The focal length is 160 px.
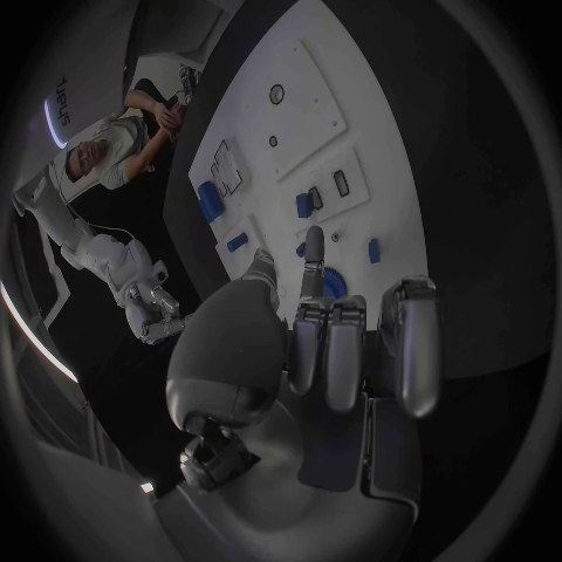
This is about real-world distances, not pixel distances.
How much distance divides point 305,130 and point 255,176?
101 mm

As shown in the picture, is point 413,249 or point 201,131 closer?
point 413,249

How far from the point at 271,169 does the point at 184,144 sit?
0.29 m

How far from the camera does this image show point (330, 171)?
159 mm

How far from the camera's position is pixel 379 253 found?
17.4 cm

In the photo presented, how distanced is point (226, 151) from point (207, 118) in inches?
4.24

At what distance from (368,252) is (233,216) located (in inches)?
9.55

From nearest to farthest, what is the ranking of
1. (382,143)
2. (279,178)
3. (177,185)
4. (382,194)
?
(382,143), (382,194), (279,178), (177,185)

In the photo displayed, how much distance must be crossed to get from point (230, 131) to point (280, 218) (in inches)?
5.93

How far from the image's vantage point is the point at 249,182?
0.773ft

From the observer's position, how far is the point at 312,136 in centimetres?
15.1

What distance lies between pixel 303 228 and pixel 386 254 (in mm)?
112

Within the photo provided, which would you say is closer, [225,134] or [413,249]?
[413,249]

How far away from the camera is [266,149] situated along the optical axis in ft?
0.62

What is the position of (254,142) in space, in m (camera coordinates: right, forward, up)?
(-0.043, 0.200, 0.166)

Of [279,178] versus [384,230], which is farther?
[279,178]

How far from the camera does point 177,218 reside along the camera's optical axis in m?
0.46

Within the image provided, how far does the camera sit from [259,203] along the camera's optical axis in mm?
245

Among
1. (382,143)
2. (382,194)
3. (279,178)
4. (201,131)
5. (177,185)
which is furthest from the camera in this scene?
(177,185)

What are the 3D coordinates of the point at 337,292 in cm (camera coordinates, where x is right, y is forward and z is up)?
(7.7, 21.9, -1.2)

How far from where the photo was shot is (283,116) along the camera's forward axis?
0.507ft

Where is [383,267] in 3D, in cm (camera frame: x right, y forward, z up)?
(12.6, 17.7, 1.5)

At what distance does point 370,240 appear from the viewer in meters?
0.17
